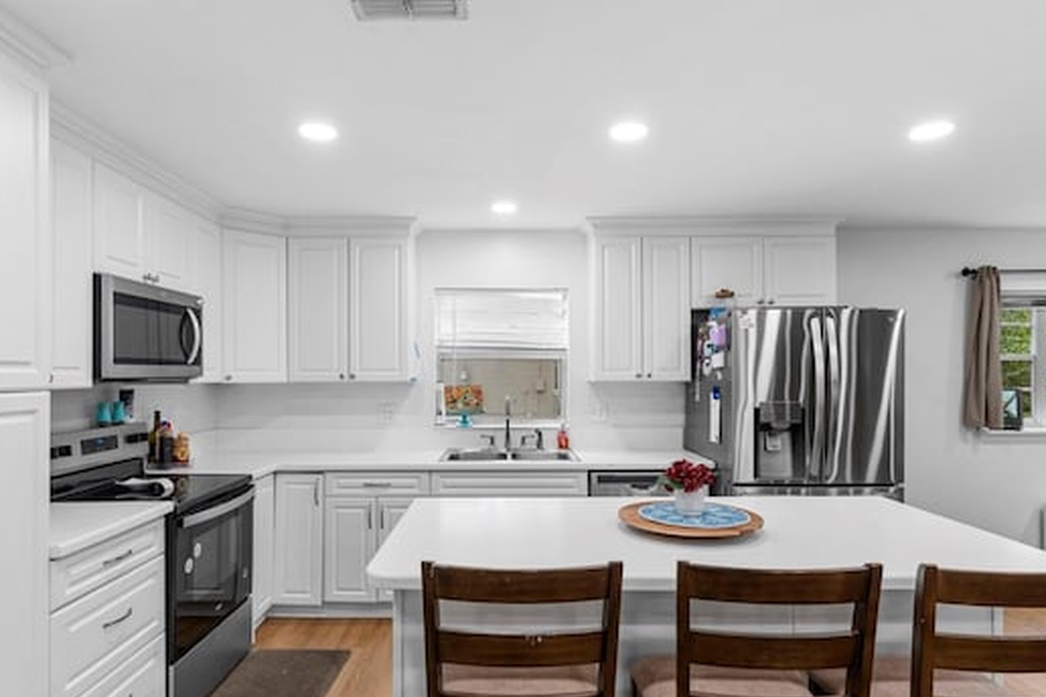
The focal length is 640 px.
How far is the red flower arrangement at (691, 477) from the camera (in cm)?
217.0
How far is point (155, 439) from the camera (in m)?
3.588
